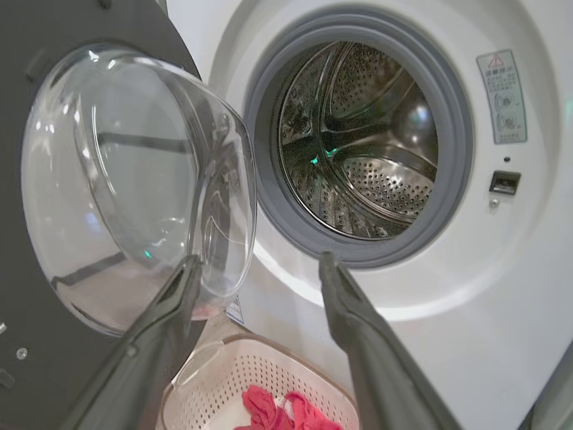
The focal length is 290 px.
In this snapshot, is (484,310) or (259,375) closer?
(484,310)

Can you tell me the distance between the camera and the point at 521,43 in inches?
10.03

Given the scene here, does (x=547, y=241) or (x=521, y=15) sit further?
(x=547, y=241)

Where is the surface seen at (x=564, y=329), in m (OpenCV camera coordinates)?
(0.278, 0.114, 0.305)

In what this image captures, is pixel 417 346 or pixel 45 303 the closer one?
pixel 45 303

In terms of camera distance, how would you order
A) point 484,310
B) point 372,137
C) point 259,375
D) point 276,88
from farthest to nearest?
point 372,137 → point 259,375 → point 276,88 → point 484,310

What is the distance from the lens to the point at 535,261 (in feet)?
0.982

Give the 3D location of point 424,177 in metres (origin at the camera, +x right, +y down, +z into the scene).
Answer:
(0.311, -0.085, 0.694)

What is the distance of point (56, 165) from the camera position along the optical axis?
185 millimetres

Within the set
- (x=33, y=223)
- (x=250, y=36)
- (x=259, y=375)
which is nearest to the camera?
(x=33, y=223)

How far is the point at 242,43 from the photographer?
40.9 cm

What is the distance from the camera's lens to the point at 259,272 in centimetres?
59.5

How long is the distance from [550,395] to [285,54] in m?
0.531

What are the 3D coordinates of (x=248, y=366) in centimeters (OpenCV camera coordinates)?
(-7.7, 30.8, 58.2)

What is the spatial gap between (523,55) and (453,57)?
54 mm

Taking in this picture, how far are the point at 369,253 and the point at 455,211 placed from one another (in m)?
0.129

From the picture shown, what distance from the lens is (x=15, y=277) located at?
16.8 centimetres

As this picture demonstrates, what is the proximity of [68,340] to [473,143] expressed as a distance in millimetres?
410

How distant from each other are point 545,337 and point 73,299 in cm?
45.3

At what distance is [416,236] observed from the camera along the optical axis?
14.95 inches

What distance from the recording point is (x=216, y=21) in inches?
15.93

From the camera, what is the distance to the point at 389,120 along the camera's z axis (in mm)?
710

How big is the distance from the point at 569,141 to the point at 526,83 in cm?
6.1
